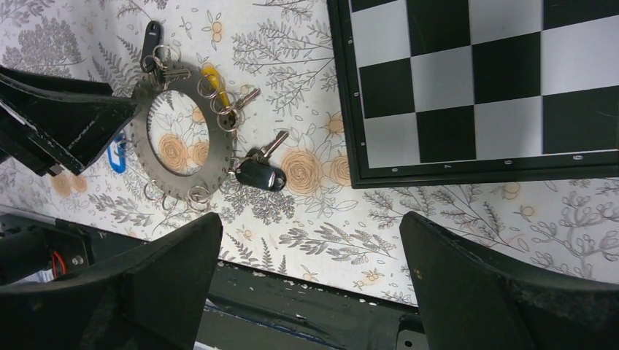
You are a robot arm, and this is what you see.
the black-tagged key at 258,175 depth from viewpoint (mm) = 285
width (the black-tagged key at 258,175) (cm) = 2
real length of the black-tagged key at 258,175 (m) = 0.05
